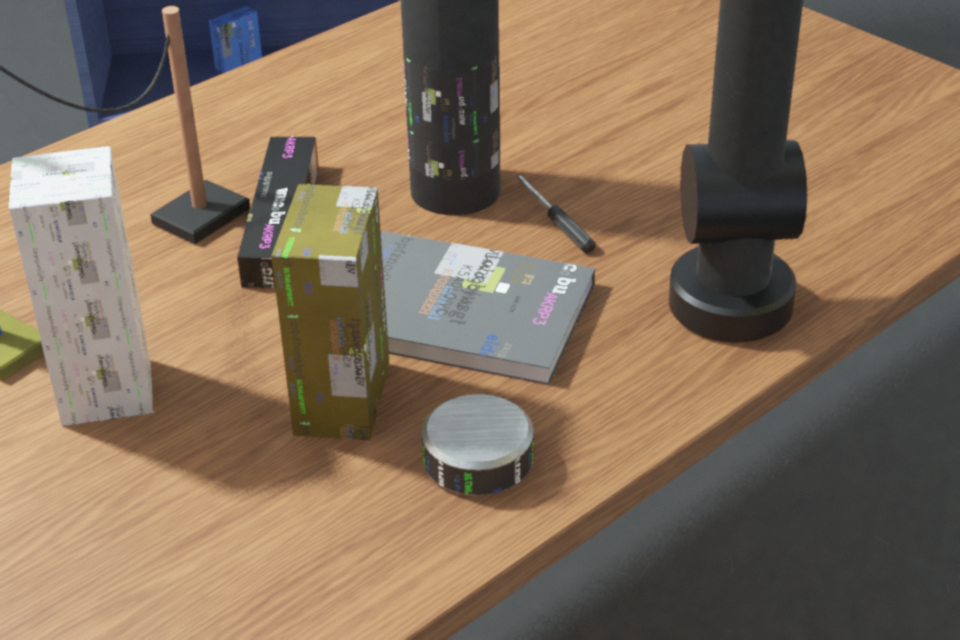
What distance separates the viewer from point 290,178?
1471 millimetres

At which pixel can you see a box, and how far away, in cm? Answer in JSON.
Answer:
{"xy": [274, 204], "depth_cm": 143.6}

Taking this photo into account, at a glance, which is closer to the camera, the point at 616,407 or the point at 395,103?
the point at 616,407

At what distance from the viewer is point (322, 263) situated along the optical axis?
1126mm

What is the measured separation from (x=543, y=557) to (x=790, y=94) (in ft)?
1.330

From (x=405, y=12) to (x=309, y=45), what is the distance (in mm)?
403

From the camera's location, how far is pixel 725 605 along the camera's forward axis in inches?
81.28

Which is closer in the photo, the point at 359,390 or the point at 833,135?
the point at 359,390

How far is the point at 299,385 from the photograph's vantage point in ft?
3.936

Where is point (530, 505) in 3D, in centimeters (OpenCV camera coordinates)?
(3.8, 13.9, 116.7)

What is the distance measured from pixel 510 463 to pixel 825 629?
101.1 cm

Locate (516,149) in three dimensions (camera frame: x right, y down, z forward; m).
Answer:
(0.037, -0.172, 1.570)

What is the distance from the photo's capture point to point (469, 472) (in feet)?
3.794

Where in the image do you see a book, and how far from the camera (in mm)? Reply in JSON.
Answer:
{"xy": [480, 306], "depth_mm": 1333}

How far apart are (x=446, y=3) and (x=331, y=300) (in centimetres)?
33.5

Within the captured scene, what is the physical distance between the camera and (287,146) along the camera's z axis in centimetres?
151.7

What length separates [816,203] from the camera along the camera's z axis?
1483mm

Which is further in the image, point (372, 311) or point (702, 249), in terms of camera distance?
point (702, 249)

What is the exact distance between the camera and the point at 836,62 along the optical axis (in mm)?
1703
